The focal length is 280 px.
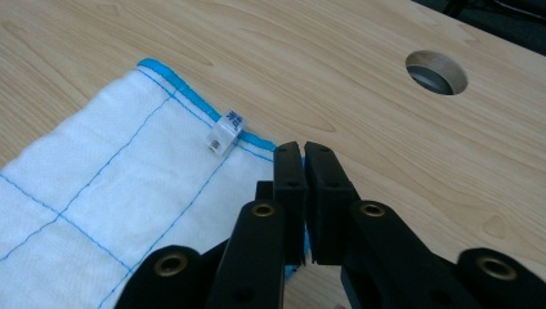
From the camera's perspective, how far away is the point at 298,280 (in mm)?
133

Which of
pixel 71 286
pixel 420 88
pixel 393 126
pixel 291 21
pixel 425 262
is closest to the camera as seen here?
pixel 425 262

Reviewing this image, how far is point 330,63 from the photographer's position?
21.3 centimetres

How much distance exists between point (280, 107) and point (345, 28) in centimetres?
10.8

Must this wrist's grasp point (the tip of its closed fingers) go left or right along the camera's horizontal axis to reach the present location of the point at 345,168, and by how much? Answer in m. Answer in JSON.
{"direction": "right", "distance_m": 0.035}

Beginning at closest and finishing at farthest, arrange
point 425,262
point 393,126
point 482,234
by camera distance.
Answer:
point 425,262
point 482,234
point 393,126

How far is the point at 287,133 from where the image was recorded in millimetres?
176

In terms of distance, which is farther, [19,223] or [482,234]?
[482,234]

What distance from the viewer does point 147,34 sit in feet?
0.689

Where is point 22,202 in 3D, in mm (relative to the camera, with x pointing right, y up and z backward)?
(-117, -23, -130)

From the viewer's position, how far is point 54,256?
0.125m

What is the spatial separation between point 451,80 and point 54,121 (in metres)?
0.292

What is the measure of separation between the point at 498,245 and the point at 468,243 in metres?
0.018

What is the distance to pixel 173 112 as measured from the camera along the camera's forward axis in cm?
15.6

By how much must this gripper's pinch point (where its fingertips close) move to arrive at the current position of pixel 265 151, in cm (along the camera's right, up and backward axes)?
(-1.3, 0.8, -4.7)

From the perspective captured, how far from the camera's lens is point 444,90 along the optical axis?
0.230 meters

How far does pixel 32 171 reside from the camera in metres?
0.135

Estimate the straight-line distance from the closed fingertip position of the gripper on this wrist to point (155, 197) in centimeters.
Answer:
7.5

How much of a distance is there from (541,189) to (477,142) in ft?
0.146

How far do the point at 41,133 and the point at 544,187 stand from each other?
0.304 m

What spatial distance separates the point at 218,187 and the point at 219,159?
0.059ft

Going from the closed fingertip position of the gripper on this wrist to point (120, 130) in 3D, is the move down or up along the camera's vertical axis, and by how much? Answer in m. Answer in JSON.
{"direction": "up", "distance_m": 0.019}

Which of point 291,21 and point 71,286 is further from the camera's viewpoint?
point 291,21

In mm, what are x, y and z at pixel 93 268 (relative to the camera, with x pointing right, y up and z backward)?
(-80, -51, -125)

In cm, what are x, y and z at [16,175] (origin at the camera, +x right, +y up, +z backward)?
(-12.3, -1.0, -13.3)

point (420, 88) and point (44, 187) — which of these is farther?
point (420, 88)

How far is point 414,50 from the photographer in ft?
0.760
